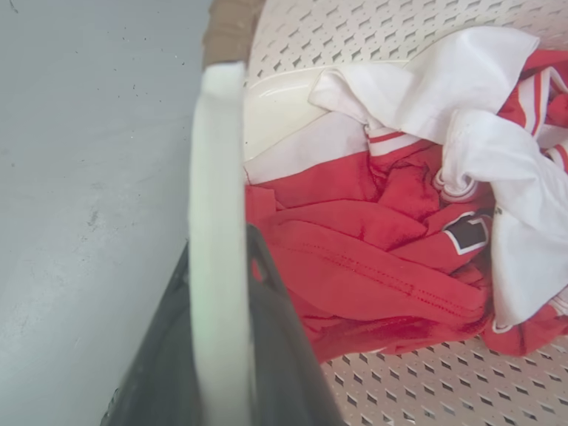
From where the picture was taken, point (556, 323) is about 0.235 m away.
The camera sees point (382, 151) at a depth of 0.233 m.
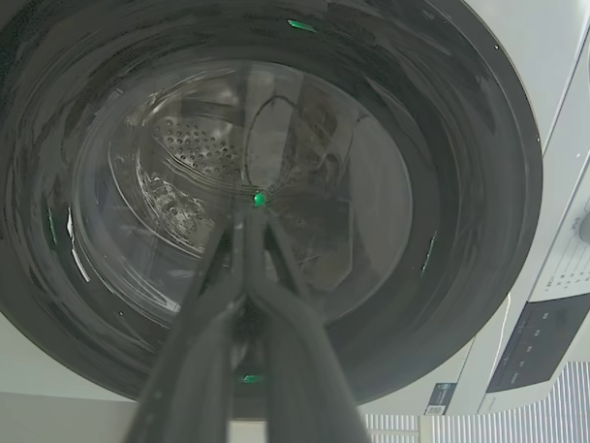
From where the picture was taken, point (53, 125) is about 0.358 m away.
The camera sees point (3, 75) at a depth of 0.321 m.
